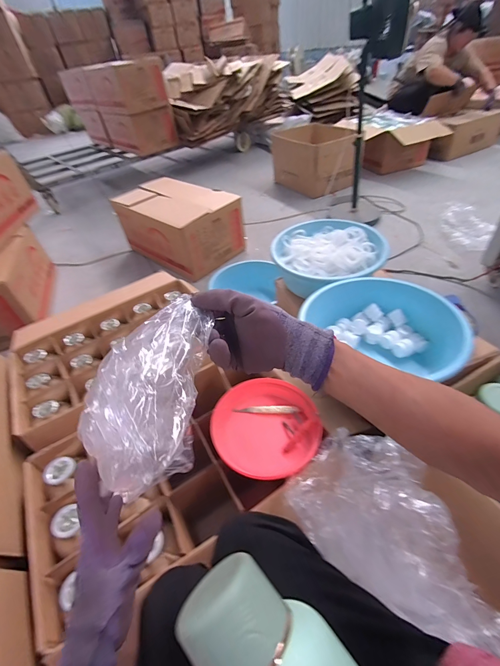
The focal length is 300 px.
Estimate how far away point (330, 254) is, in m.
0.973
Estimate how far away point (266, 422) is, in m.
0.661
